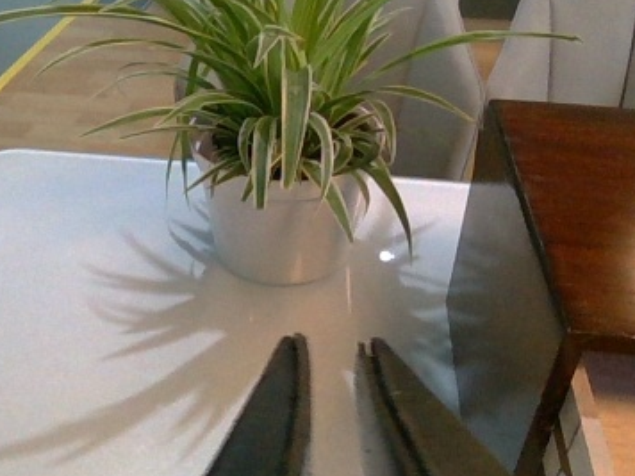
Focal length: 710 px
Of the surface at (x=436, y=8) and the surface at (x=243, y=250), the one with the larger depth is the surface at (x=436, y=8).
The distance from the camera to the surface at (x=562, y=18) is 113.1 centimeters.
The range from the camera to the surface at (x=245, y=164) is 55.6 centimeters.
